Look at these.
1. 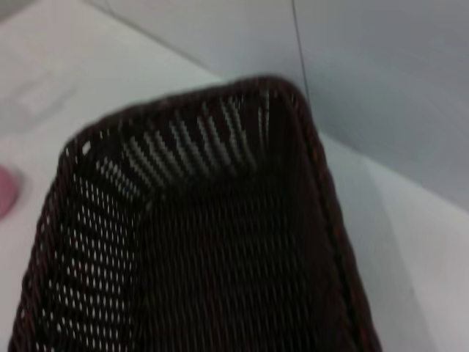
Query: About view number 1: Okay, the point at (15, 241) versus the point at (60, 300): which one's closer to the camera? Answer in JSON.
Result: {"answer": "point at (60, 300)"}
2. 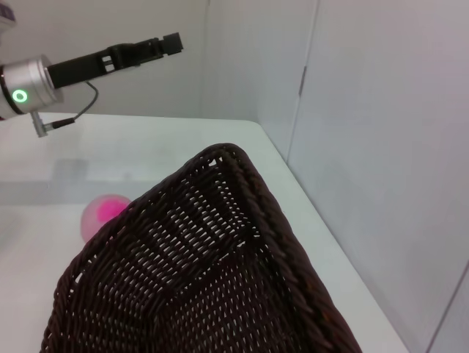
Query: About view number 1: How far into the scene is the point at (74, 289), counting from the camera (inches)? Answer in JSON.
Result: {"answer_in": 13.7}
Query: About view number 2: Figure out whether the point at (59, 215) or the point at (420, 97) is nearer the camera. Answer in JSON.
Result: {"answer": "point at (420, 97)"}
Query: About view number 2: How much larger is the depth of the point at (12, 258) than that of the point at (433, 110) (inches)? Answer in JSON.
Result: {"answer_in": 4.0}
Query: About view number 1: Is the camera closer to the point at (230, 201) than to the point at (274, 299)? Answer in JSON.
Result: {"answer": false}
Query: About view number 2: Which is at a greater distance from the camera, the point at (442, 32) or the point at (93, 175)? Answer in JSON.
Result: {"answer": "point at (93, 175)"}
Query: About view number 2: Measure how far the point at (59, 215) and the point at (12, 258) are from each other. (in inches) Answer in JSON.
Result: {"answer_in": 3.7}
